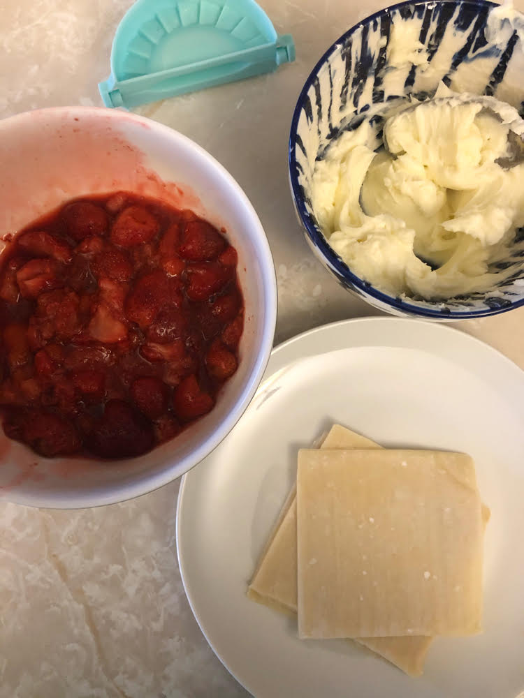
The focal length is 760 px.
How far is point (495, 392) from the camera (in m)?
0.381
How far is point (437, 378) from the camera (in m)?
0.383
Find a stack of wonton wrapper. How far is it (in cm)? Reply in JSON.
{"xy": [377, 548], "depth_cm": 37.5}
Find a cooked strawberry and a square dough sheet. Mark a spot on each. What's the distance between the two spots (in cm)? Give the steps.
Cooked strawberry: pixel (43, 432), depth: about 32.5 cm
Square dough sheet: pixel (285, 571), depth: about 37.0 cm
Gap in the image plane: about 12.7 cm
Depth gap = 37.0 - 32.5 = 4.5 cm
Straight-line distance = sqrt(gap in the image plane^2 + depth gap^2) = sqrt(12.7^2 + 4.5^2) = 13.5 cm
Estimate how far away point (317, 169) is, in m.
0.353
